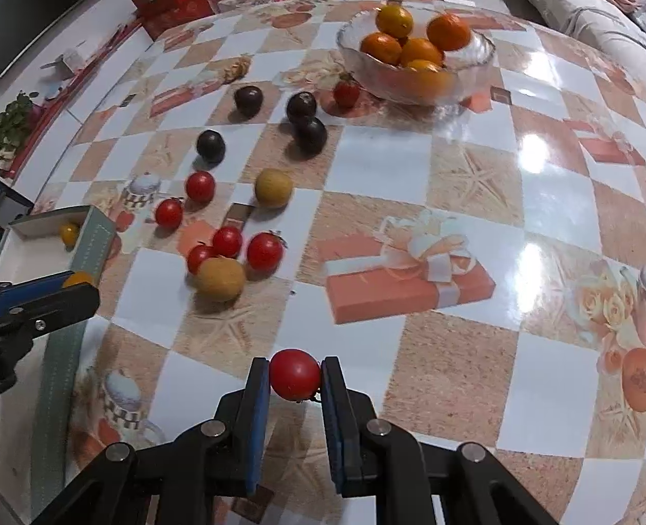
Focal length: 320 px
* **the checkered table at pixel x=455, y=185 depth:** 7.5 in
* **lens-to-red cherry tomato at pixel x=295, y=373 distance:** 4.2 in
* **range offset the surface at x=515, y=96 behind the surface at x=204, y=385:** 1.9 in
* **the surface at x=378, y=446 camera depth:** 2.6 in
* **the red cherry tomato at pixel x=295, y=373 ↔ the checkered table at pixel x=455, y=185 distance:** 6.1 in
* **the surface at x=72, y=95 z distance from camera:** 47.9 in
